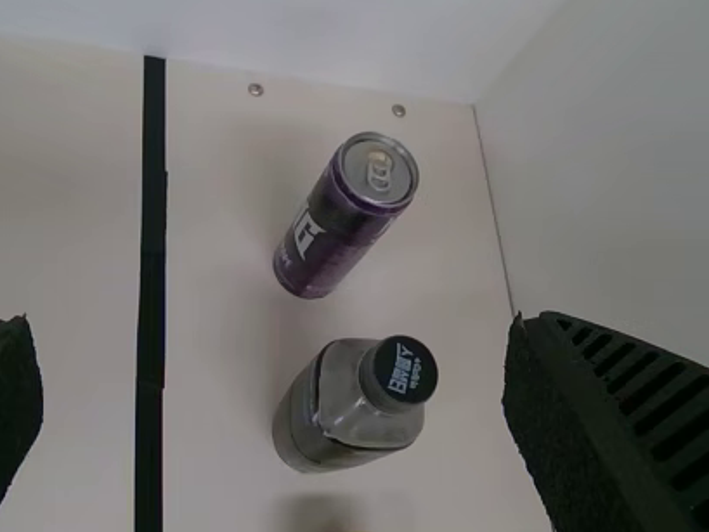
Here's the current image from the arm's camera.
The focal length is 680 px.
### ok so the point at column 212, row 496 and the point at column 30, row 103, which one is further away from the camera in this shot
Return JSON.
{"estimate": "point at column 30, row 103"}

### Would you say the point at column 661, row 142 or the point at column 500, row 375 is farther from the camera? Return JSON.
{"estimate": "point at column 500, row 375"}

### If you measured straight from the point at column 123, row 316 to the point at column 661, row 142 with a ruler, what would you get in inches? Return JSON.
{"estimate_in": 15.6}

